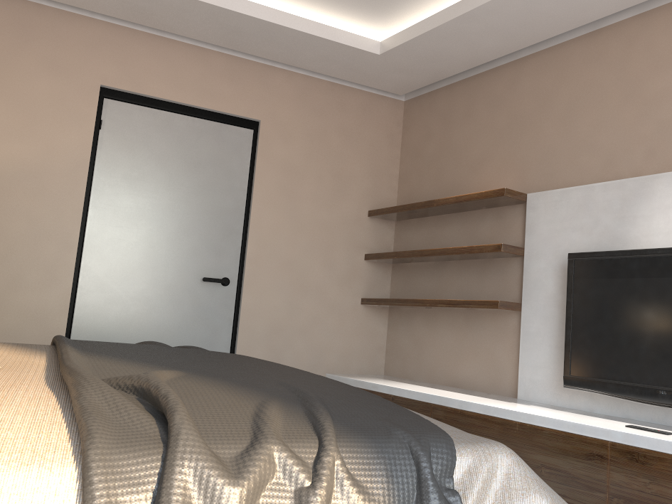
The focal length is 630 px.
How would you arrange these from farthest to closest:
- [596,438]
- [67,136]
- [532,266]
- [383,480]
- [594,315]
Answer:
[67,136]
[532,266]
[594,315]
[596,438]
[383,480]

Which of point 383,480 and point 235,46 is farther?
point 235,46

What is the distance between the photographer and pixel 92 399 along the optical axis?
3.11ft

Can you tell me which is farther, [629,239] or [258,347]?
[258,347]

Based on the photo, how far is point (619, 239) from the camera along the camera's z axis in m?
3.05

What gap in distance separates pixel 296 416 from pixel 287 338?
3376 mm

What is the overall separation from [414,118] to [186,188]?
174 centimetres

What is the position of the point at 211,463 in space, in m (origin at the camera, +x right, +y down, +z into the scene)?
(-0.16, 0.27, 0.83)

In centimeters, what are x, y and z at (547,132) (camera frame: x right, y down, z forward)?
(125, -71, 359)

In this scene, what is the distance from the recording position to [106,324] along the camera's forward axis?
4011 millimetres

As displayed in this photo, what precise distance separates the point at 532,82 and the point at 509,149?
1.41 feet

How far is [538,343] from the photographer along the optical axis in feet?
11.2

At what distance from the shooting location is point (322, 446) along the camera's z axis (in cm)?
92

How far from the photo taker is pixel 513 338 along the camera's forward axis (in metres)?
3.62

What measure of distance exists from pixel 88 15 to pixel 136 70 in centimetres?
41

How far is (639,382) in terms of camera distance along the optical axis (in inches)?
107

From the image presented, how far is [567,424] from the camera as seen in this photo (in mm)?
2717

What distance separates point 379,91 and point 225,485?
4273 millimetres

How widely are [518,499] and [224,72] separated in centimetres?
385

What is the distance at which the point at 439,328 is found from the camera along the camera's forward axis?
13.7 feet

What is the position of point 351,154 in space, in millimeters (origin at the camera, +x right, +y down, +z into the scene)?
(119, -723, 4654)

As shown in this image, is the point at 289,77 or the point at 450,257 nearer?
the point at 450,257

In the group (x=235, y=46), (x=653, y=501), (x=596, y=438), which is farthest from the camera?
(x=235, y=46)
